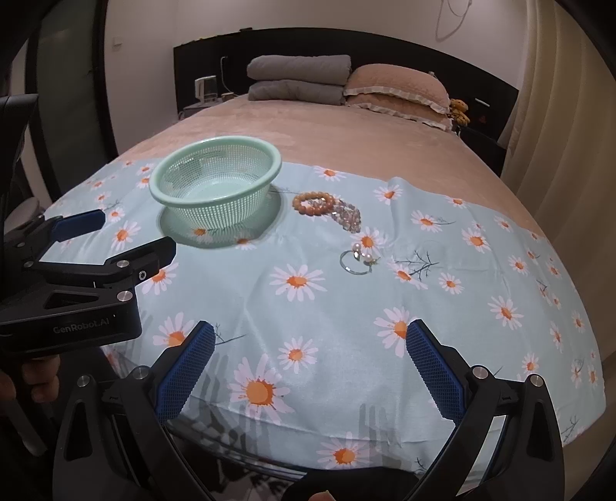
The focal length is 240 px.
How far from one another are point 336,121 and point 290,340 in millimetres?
892

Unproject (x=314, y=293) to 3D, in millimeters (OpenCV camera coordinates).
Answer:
(8, 42, 266)

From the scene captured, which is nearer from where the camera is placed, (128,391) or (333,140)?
(128,391)

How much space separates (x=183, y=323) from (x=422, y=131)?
1212 millimetres

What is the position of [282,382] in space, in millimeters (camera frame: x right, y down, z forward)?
(-23, 114, 192)

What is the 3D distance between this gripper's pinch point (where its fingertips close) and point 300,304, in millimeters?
124

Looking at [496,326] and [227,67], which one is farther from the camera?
[227,67]

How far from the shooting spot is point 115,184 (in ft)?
1.44

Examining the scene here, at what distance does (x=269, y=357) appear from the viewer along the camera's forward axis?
20.7cm

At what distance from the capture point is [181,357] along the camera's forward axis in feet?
0.25

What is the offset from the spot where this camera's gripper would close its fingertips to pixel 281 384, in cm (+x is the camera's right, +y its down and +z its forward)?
(-2.5, 8.0, 6.2)

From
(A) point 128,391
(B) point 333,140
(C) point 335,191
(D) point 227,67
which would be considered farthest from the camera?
(D) point 227,67

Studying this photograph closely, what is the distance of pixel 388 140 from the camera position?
2.336 ft

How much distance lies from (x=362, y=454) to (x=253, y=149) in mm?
462

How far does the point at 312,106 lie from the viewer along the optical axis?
3.636 ft

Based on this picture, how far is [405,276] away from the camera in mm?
303

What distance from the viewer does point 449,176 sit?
55.1cm

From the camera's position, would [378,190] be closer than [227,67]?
Yes

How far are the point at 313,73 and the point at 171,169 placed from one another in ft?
4.01

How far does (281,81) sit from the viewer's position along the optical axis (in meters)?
1.16

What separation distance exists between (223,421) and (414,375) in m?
0.19

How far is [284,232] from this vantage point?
0.34m

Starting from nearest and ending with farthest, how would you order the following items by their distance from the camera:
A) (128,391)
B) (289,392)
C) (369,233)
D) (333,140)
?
(128,391) < (289,392) < (369,233) < (333,140)

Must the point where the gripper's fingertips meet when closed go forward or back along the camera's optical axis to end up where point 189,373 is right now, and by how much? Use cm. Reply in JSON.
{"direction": "back", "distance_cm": 5.0}

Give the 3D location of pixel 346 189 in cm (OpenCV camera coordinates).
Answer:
(7.5, -12.7, 43.7)

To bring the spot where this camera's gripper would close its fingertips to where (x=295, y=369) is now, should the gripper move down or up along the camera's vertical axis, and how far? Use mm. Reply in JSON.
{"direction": "down", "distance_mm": 68}

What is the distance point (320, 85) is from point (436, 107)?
0.70 m
